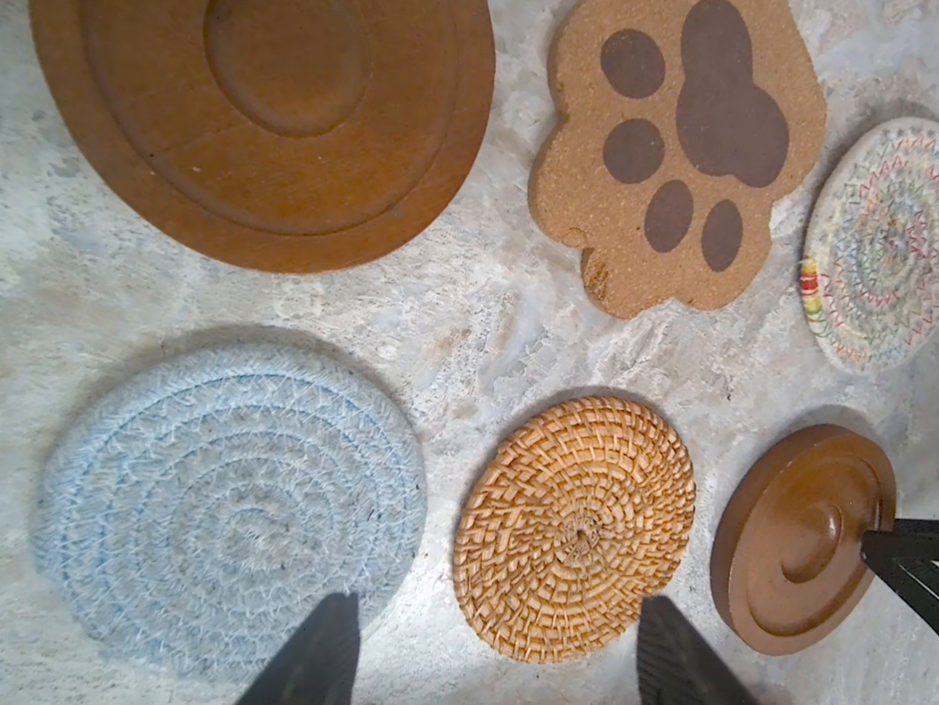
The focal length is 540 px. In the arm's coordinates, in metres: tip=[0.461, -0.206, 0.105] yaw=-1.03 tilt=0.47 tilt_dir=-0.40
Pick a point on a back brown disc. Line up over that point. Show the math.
Back brown disc: at (258, 42)
Where the gripper would land: (391, 426)
Error right in the picture: about -0.032 m
Error up in the picture: about 0.104 m
Picture right, in the arm's axes = (cos(yaw), sin(yaw)) = (cos(-1.03), sin(-1.03)) = (0.515, -0.857)
Picture up, in the arm's axes = (-sin(yaw), cos(yaw)) = (0.857, 0.515)
Move = error right * picture right + error up * picture up = -0.032 * (0.515, -0.857) + 0.104 * (0.857, 0.515) = (0.073, 0.081) m
Target = tip + move = (0.461, -0.206) + (0.073, 0.081) = (0.534, -0.125) m
Length of the move = sqrt(0.073^2 + 0.081^2) = 0.109 m
Lined up before moving (within 0.02 m)? 0.109 >= 0.02, so no
